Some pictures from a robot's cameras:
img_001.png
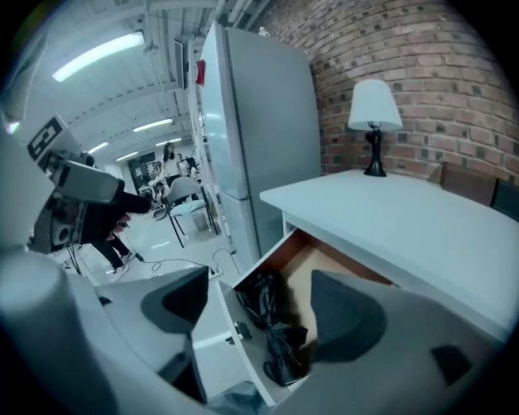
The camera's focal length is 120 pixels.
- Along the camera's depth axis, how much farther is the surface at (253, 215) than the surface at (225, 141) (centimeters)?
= 12.3
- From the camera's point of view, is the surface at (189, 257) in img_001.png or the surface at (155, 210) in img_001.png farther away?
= surface at (155, 210) in img_001.png
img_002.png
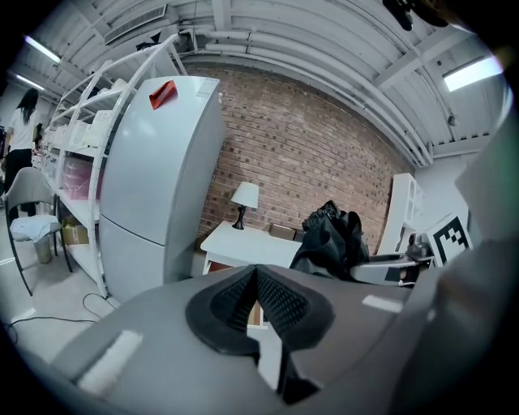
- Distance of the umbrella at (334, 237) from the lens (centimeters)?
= 15.7
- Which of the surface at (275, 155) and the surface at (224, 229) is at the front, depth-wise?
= surface at (224, 229)
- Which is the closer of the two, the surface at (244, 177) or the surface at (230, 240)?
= surface at (230, 240)
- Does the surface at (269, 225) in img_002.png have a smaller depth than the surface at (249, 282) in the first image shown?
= no
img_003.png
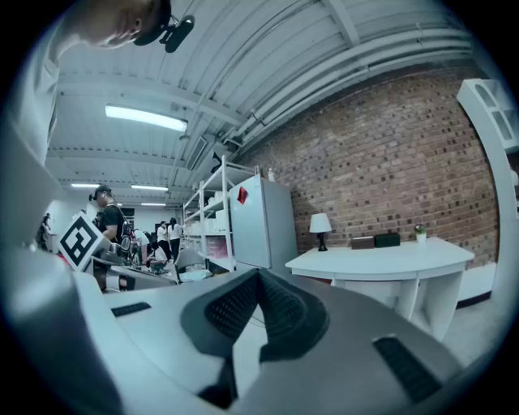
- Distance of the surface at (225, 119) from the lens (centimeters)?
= 163.7
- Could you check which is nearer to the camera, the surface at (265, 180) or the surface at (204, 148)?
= surface at (265, 180)
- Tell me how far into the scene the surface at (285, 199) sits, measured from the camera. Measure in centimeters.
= 136.5
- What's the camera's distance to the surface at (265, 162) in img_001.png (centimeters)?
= 50.6
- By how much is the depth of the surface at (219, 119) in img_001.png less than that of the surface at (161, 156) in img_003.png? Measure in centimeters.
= 194.1
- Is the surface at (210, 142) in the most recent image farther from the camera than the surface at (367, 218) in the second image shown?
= yes
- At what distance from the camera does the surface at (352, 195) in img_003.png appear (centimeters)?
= 102.9
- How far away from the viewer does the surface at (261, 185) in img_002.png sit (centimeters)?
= 110.1
